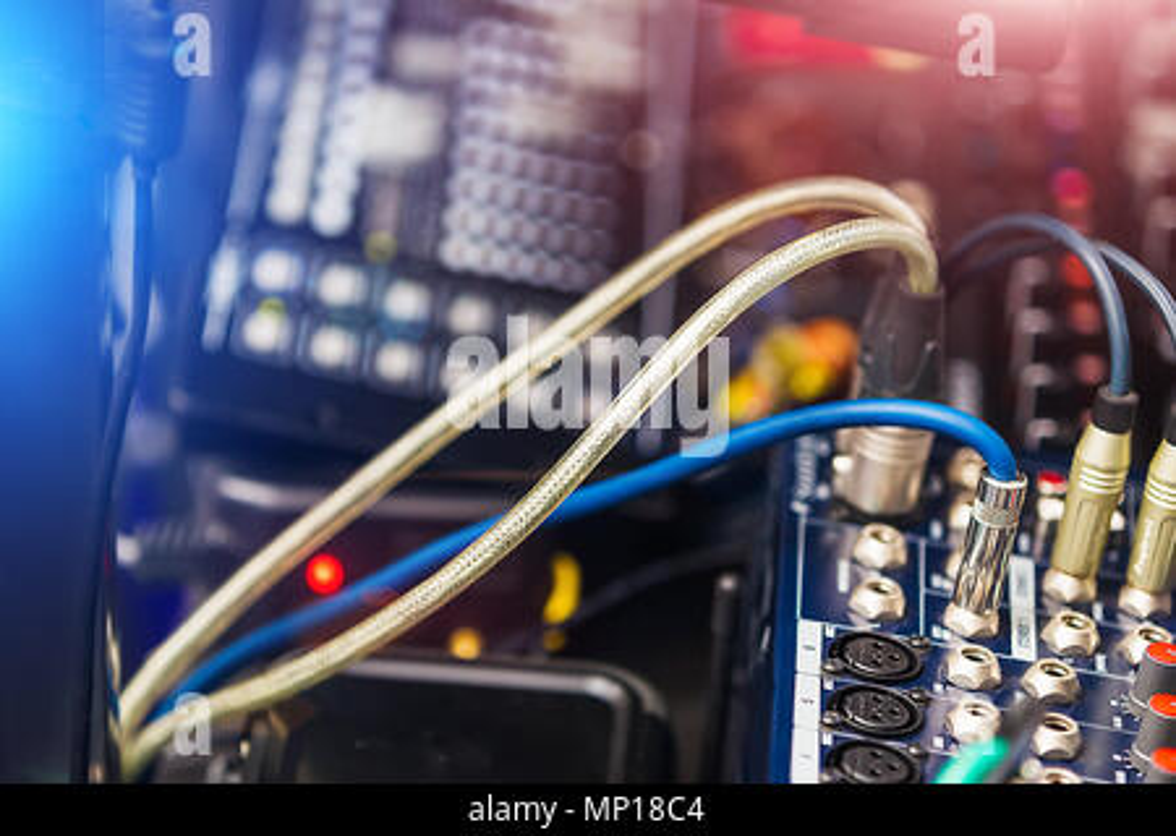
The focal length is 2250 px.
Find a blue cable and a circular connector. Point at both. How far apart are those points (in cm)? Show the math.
Blue cable: pixel (604, 500), depth ≈ 62.1 cm
Circular connector: pixel (874, 711), depth ≈ 57.5 cm
Gap in the image plane ≈ 8.6 cm
Depth gap = 62.1 - 57.5 = 4.6 cm
Straight-line distance = √(gap in the image plane² + depth gap²) = √(8.6² + 4.6²) = 9.8 cm
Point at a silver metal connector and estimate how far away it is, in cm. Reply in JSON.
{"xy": [986, 555], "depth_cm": 59.3}
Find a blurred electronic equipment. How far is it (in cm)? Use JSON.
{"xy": [442, 719], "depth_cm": 65.1}
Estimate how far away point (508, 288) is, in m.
0.81
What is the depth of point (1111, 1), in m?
0.86
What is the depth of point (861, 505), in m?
0.65
